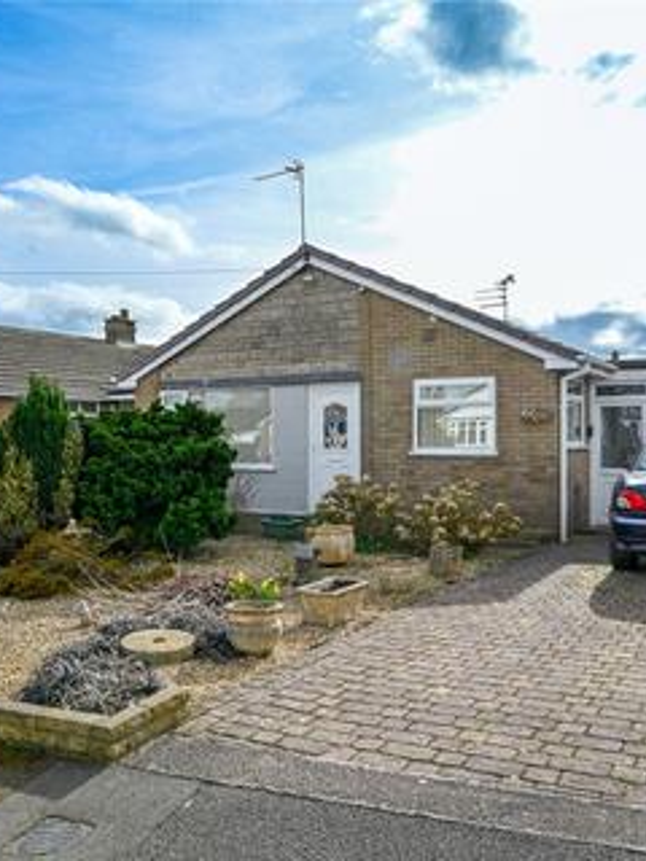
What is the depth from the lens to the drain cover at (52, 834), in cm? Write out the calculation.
Edge pixels: (16, 854), (82, 821)
Physical size parallel to the image plane ≈ 32.0 cm
Apparent size = sqrt((82 - 16)^2 + (854 - 821)^2) = 74 px
Focal length ≈ 780 px
Depth = focal length * physical size / apparent size = 780 * 32.0 / 74 = 337.3 cm
